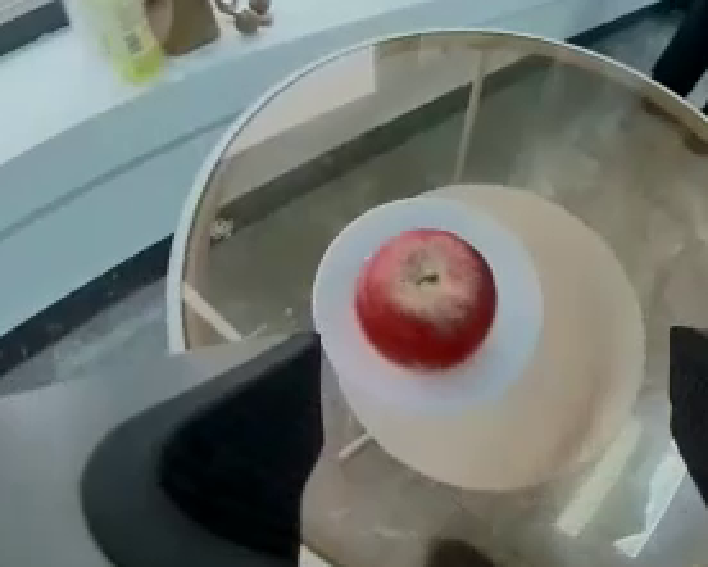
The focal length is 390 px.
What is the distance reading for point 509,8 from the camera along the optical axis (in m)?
0.708

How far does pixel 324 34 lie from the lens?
567 millimetres

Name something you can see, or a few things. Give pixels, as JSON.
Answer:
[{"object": "plate", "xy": [362, 345]}, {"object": "apple", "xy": [427, 298]}]

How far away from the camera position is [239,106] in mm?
619

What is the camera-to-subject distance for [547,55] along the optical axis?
426 mm

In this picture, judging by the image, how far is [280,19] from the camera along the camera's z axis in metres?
0.573
